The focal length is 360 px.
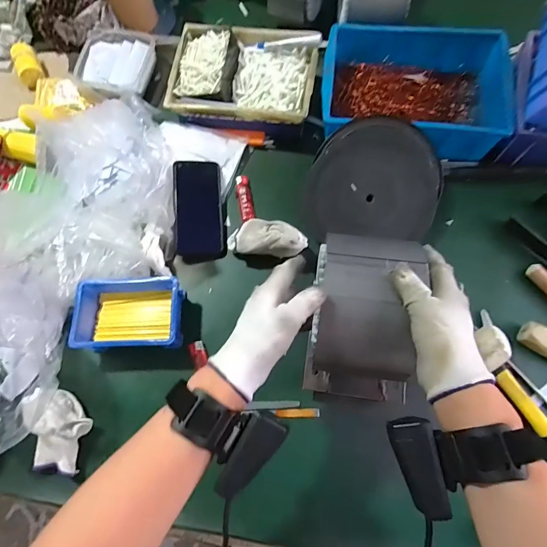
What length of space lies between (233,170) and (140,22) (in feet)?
1.369

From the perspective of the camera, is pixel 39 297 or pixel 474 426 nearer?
pixel 474 426

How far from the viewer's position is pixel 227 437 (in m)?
0.291

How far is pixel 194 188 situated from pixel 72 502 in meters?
0.460

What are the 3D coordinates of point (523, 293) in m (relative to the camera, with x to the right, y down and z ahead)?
(0.379, 0.030, 0.547)

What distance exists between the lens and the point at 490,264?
22.53 inches

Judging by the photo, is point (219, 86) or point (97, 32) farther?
point (97, 32)

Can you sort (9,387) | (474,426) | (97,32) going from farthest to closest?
(97,32), (9,387), (474,426)

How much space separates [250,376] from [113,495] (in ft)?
0.412

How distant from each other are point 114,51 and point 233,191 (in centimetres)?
38.8

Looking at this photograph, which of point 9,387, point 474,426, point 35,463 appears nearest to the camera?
point 474,426

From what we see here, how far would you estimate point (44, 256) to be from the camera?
0.555 meters

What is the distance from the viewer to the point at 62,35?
0.752 m

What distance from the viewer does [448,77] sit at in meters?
0.647

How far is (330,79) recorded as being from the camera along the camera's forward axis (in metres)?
0.597

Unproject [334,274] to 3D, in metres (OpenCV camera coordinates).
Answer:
(0.060, 0.001, 0.355)

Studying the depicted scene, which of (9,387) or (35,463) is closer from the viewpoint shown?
(35,463)

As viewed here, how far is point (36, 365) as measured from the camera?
536 mm

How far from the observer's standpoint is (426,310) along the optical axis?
12.06 inches

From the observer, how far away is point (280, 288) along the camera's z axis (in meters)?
0.345

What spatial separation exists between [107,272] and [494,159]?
2.189 feet

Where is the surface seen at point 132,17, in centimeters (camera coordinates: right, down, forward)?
(-29.2, -53.0, 74.7)

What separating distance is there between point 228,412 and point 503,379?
39.4cm
